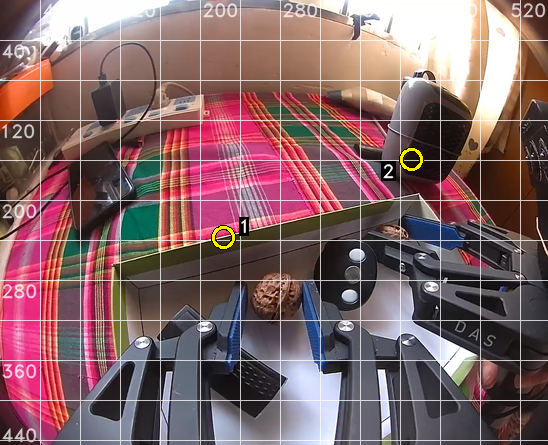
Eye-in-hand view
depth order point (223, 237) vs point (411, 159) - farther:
point (411, 159)
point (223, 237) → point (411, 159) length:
223mm
